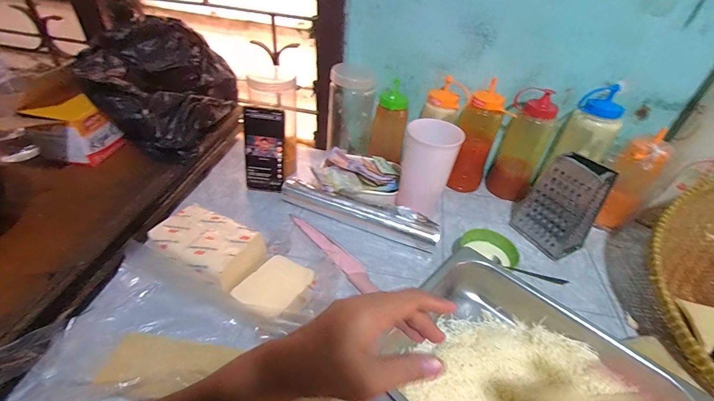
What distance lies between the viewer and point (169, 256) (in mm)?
459

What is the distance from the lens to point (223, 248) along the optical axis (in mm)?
455

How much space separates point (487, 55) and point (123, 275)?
0.712 metres

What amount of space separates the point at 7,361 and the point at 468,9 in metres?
0.794

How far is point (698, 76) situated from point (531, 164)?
0.297 m

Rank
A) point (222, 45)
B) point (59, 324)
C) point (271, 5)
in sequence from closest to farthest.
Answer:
point (59, 324)
point (271, 5)
point (222, 45)

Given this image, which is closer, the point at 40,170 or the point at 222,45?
the point at 40,170

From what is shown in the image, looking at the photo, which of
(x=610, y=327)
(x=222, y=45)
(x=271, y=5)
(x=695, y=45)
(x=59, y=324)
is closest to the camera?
(x=59, y=324)

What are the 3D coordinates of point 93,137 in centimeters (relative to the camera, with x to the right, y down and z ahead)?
(-44.7, -10.7, 56.3)

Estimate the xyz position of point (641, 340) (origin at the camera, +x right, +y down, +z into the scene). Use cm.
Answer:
(40.1, 19.7, 46.8)

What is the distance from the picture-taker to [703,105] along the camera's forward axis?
1.876 feet

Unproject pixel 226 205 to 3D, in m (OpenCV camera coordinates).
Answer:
(-0.253, 0.010, 0.641)

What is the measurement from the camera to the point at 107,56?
21.77 inches

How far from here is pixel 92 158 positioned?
1.861ft

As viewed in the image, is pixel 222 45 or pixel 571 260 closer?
pixel 571 260

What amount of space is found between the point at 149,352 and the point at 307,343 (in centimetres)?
28.1

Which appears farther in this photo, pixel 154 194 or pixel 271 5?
pixel 271 5

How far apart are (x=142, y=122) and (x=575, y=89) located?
780mm

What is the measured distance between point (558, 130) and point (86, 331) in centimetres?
85.8

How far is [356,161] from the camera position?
0.702 m

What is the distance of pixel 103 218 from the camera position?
1.622 feet

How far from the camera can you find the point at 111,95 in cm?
51.3

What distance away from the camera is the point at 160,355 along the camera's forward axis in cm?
40.7
